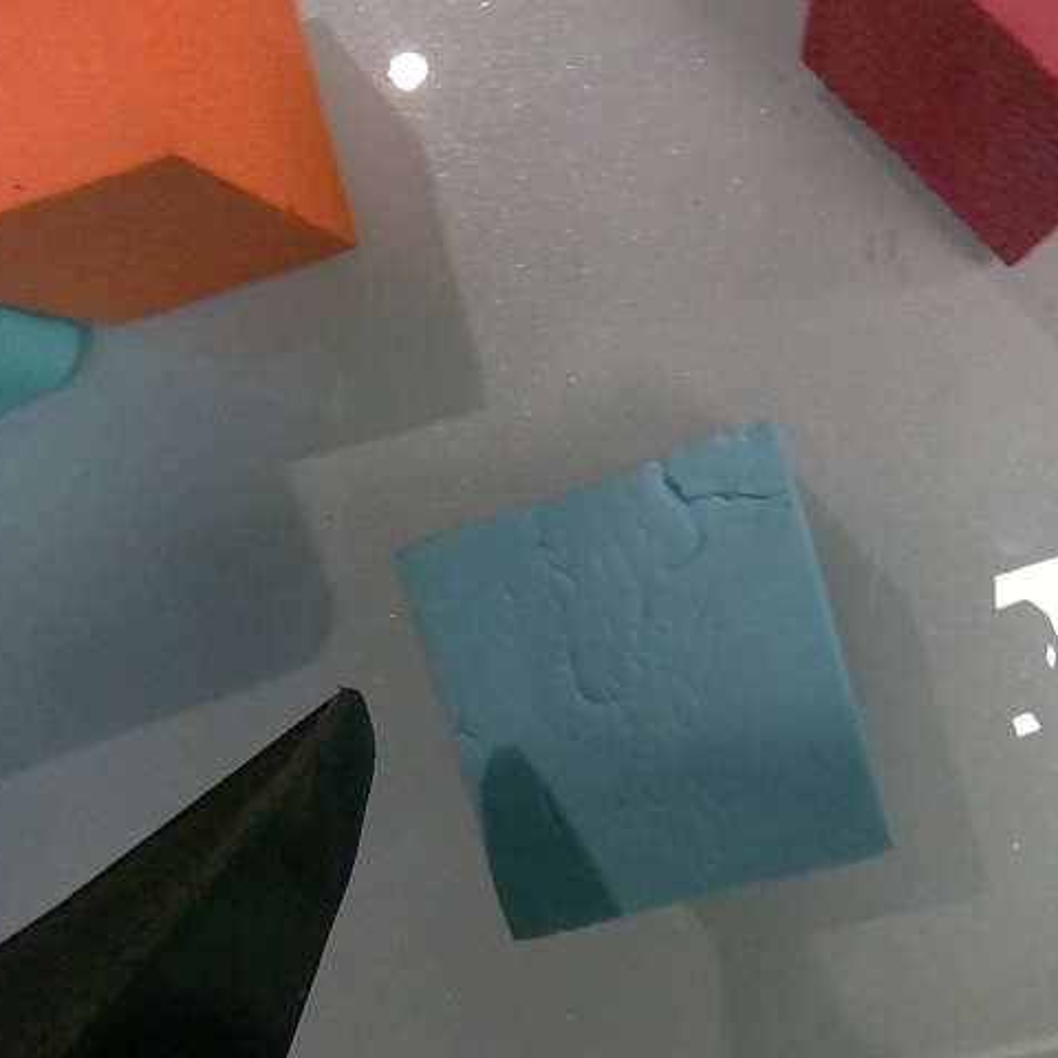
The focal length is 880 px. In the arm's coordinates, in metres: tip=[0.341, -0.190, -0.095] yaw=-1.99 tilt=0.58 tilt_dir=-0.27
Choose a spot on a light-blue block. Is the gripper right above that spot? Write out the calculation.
Light-blue block: pixel (640, 660)
Spot straight below the gripper: (711, 703)
Gap right in the image ≈ -0.009 m
Gap up in the image ≈ 0.006 m
Image right, in the arm's axes = (cos(yaw), sin(yaw)) = (cos(-1.99), sin(-1.99)) = (-0.407, -0.913)
Image up, in the arm's axes = (-sin(yaw), cos(yaw)) = (0.913, -0.407)
Move = gap right * image right + gap up * image up = -0.009 * (-0.407, -0.913) + 0.006 * (0.913, -0.407) = (0.009, 0.006) m
New position = tip + move = (0.341, -0.190) + (0.009, 0.006) = (0.350, -0.184) m
Length of the move = sqrt(0.009^2 + 0.006^2) = 0.011 m
Lined up (within 0.02 m)? 0.011 < 0.02, so yes
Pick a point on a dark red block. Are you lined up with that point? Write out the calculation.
Dark red block: pixel (1034, 87)
Spot straight below the gripper: (711, 703)
Gap right in the image ≈ 0.043 m
Gap up in the image ≈ 0.085 m
Image right, in the arm's axes = (cos(yaw), sin(yaw)) = (cos(-1.99), sin(-1.99)) = (-0.407, -0.913)
Image up, in the arm's axes = (-sin(yaw), cos(yaw)) = (0.913, -0.407)
Move = gap right * image right + gap up * image up = 0.043 * (-0.407, -0.913) + 0.085 * (0.913, -0.407) = (0.060, -0.074) m
New position = tip + move = (0.341, -0.190) + (0.060, -0.074) = (0.401, -0.264) m
Length of the move = sqrt(0.060^2 + (-0.074)^2) = 0.095 m
Lined up (within 0.02 m)? 0.095 >= 0.02, so no
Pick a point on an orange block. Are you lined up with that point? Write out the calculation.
Orange block: pixel (109, 111)
Spot straight below the gripper: (711, 703)
Gap right in the image ≈ -0.092 m
Gap up in the image ≈ 0.085 m
Image right, in the arm's axes = (cos(yaw), sin(yaw)) = (cos(-1.99), sin(-1.99)) = (-0.407, -0.913)
Image up, in the arm's axes = (-sin(yaw), cos(yaw)) = (0.913, -0.407)
Move = gap right * image right + gap up * image up = -0.092 * (-0.407, -0.913) + 0.085 * (0.913, -0.407) = (0.115, 0.049) m
New position = tip + move = (0.341, -0.190) + (0.115, 0.049) = (0.456, -0.141) m
Length of the move = sqrt(0.115^2 + 0.049^2) = 0.125 m
Lined up (within 0.02 m)? 0.125 >= 0.02, so no
